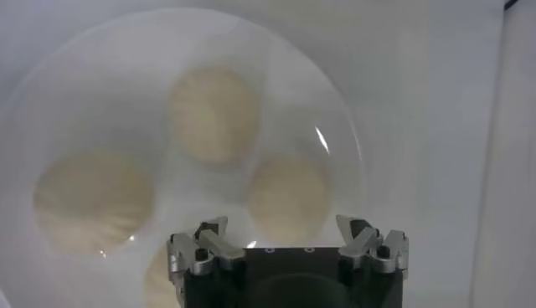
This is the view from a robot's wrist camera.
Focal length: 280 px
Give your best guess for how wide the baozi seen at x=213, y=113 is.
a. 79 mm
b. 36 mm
a
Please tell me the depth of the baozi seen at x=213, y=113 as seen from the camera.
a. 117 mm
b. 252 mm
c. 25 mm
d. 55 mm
b
